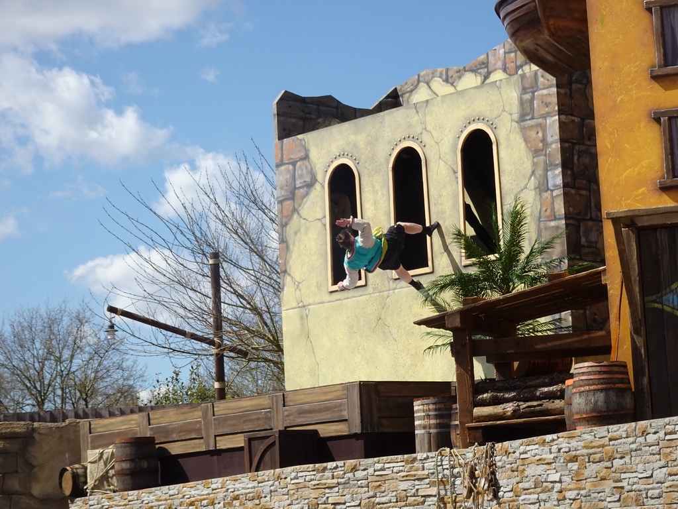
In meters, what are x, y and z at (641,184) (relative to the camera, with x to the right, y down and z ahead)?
(3.26, -0.75, 12.50)

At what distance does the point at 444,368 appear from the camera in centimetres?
1789

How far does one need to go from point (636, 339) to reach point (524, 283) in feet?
14.1

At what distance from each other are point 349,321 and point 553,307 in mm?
5451

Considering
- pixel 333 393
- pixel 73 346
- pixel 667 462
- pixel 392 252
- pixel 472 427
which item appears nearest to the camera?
pixel 667 462

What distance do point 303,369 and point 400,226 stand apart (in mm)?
3248

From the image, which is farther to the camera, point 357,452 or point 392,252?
point 392,252

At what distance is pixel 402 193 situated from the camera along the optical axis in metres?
19.5

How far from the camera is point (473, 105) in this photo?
18125mm

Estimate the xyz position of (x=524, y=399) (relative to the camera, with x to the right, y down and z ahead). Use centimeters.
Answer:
(206, 162, 1291)

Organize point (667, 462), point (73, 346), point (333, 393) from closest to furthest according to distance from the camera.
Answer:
1. point (667, 462)
2. point (333, 393)
3. point (73, 346)

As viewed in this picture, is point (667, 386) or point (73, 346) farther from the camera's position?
point (73, 346)

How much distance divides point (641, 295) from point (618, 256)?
47cm

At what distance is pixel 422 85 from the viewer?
22.9m

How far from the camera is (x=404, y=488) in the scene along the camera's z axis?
12.9m

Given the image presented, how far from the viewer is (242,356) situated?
26469mm

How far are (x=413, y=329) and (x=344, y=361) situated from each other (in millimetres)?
1557

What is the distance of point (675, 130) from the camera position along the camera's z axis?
1238 cm

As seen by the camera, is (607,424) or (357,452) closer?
(607,424)

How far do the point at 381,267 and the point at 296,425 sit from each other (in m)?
3.91

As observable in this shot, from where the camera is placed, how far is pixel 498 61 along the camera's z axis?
2148 centimetres

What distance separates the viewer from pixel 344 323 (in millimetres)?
19453

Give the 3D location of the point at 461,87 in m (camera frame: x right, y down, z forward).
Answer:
(2.34, -3.19, 22.25)
